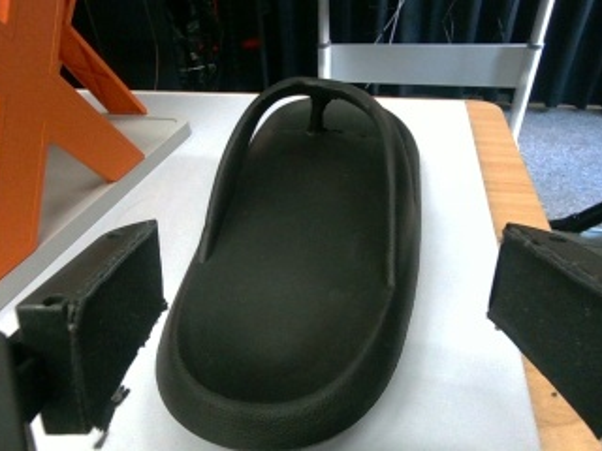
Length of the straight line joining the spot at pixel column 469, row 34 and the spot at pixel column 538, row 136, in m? 0.510
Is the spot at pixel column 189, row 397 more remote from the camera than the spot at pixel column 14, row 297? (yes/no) No.
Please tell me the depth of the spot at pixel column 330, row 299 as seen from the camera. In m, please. 0.161
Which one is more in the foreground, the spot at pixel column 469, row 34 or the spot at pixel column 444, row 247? spot at pixel column 444, row 247
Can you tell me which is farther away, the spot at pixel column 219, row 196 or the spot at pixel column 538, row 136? spot at pixel column 538, row 136
